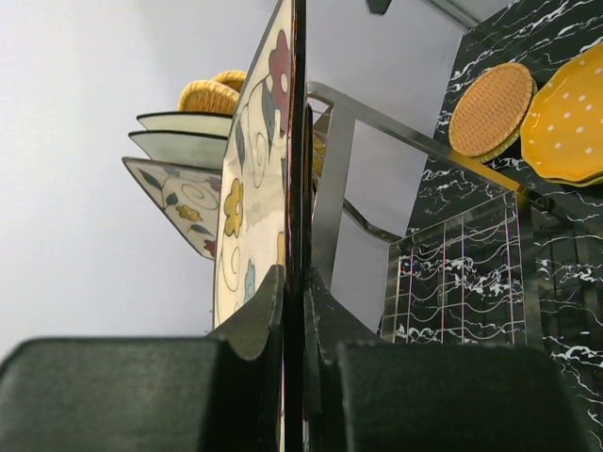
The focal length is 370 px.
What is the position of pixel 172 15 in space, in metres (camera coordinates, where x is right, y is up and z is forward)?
(-0.238, 0.391, 0.665)

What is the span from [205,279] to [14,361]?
671mm

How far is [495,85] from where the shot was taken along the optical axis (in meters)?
0.68

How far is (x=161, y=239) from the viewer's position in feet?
2.15

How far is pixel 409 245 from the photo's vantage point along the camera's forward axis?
0.76 meters

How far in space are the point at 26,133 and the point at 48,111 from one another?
0.05m

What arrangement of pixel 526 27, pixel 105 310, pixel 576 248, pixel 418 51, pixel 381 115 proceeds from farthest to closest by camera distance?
pixel 418 51
pixel 526 27
pixel 105 310
pixel 576 248
pixel 381 115

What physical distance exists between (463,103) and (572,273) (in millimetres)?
419

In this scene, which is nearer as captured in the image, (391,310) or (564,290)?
(564,290)

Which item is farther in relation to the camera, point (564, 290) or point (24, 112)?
point (24, 112)

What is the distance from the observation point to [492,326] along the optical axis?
55.6cm

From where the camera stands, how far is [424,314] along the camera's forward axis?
27.43 inches

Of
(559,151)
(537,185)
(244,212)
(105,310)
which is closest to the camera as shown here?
(244,212)

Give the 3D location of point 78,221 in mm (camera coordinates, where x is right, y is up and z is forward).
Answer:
(-375, 13, 609)

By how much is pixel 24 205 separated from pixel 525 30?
0.95m

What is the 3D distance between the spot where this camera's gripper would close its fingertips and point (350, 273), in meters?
0.66

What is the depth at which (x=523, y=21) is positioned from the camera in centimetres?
71.7

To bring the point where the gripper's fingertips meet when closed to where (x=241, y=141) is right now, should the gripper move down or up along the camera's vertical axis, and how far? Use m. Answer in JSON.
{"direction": "up", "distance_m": 0.079}

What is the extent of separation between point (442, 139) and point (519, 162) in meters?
0.24

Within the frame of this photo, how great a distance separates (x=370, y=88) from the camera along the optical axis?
813 millimetres

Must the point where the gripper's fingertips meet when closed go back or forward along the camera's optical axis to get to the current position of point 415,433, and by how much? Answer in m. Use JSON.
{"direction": "back", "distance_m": 0.114}

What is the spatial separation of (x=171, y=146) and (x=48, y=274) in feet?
1.23

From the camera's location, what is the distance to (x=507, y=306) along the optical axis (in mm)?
545

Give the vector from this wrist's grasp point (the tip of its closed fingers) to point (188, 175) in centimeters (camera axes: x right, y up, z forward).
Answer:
(-11.9, 7.6, 23.9)

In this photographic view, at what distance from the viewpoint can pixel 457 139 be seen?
73.2cm

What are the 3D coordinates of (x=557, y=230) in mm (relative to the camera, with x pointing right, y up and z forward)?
(360, -1, 514)

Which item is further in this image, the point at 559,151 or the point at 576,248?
the point at 559,151
